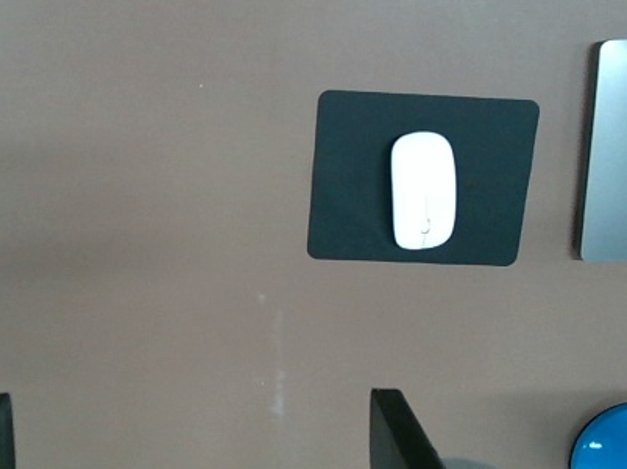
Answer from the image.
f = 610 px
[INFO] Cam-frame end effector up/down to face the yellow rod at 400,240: not in view
